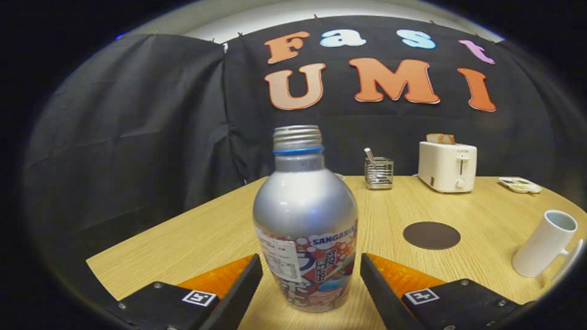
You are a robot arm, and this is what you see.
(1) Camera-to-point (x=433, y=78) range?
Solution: 25.4 inches
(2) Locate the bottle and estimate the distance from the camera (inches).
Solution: (x=305, y=224), 4.2 inches
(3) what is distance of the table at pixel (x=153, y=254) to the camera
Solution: 10.4 inches
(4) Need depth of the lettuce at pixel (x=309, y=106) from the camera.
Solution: not in frame
